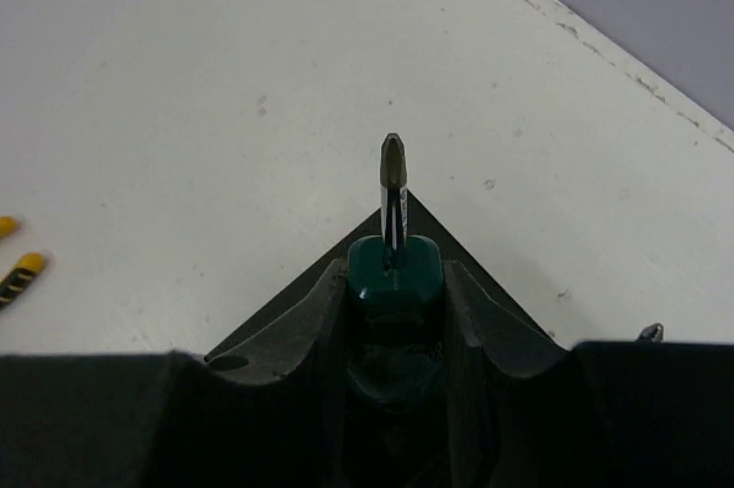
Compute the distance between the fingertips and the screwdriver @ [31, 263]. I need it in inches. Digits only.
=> 11.9
